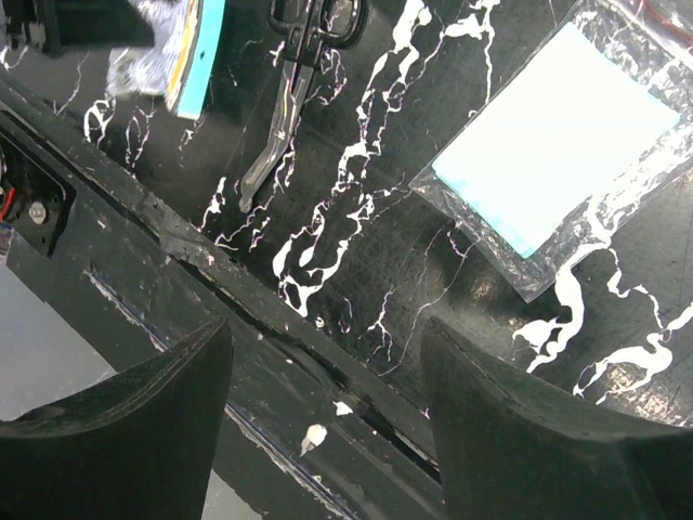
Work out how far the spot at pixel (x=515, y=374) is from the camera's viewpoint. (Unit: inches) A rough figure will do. 4 inches from the camera.
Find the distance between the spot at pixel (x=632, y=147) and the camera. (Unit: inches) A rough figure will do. Maybe 9 inches.
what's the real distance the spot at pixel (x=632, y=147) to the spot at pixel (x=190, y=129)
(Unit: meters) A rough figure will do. Roughly 0.27 meters in a straight line.
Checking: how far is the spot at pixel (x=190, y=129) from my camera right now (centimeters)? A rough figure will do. Somewhere near 32 centimeters.
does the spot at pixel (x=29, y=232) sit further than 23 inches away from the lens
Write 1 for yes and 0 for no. 0
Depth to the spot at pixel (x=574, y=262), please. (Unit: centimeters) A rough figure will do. 23 centimeters from the camera.
